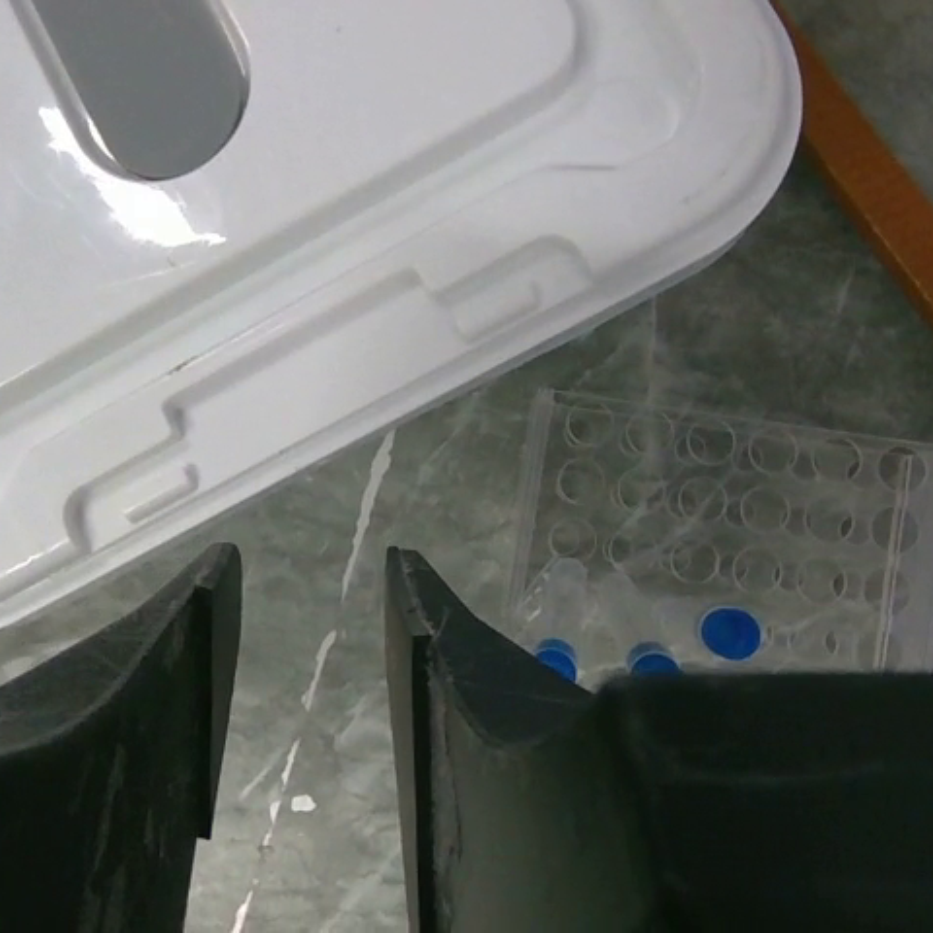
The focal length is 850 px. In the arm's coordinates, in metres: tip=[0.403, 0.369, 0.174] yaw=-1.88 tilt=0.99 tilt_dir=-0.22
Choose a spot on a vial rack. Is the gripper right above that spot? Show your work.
Vial rack: pixel (801, 510)
Where the gripper would land: (320, 567)
Offset right in the image ~ 0.141 m
Offset up in the image ~ 0.018 m
Image right, in the arm's axes = (cos(yaw), sin(yaw)) = (cos(-1.88), sin(-1.88)) = (-0.304, -0.953)
Image up, in the arm's axes = (-sin(yaw), cos(yaw)) = (0.953, -0.304)
Move = offset right * image right + offset up * image up = 0.141 * (-0.304, -0.953) + 0.018 * (0.953, -0.304) = (-0.026, -0.140) m
New position = tip + move = (0.403, 0.369) + (-0.026, -0.140) = (0.377, 0.229) m
Distance to move = sqrt((-0.026)**2 + (-0.140)**2) = 0.142 m
Lined up (within 0.02 m)? 0.142 >= 0.02, so no
